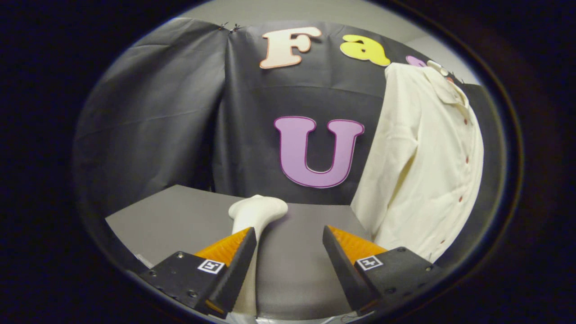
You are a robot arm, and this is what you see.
From the lens, the spot at pixel x=256, y=210 is about 0.196 m away.
From the lens, the spot at pixel x=304, y=135 is about 0.497 m away.
From the lens, the grey matte tabletop at x=180, y=216 is about 0.212 m away.
From the lens, the spot at pixel x=354, y=137 is about 0.473 m away.
